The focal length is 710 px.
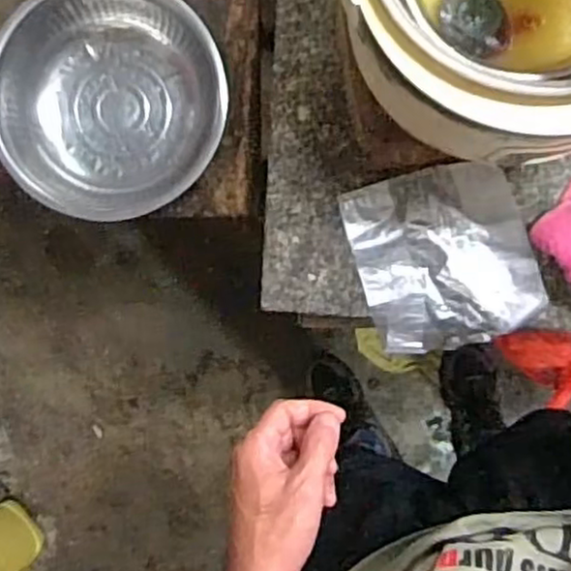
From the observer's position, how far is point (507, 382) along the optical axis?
1.400 m

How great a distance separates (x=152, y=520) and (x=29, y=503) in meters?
0.269

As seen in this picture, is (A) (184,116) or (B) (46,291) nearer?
(A) (184,116)

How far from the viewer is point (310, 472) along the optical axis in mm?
477

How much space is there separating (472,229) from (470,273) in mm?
39

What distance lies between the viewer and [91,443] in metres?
1.521

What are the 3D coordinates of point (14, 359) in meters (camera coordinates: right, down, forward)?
(-0.584, 0.159, 1.524)

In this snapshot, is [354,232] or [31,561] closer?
[354,232]

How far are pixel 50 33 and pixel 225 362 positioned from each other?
0.885 m

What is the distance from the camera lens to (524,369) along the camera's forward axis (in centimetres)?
134.2

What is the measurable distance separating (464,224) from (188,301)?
36.71 inches

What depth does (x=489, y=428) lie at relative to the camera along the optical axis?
4.645 ft

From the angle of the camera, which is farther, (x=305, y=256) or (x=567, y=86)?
(x=305, y=256)

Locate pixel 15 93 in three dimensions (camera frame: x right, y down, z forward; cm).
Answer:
(-28.4, -20.2, 73.8)

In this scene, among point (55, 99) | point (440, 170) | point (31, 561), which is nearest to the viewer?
point (440, 170)

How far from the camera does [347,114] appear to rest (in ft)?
2.136

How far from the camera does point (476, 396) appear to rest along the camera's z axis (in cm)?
142.9

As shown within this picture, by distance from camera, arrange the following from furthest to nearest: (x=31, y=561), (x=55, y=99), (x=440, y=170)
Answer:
(x=31, y=561) → (x=55, y=99) → (x=440, y=170)

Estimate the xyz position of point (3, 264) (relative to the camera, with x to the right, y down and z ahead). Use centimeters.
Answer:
(-61.0, -4.5, 152.6)

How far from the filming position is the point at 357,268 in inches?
25.97

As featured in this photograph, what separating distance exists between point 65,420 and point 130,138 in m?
0.920

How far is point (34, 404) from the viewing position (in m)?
1.525

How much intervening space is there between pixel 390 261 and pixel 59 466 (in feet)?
3.698
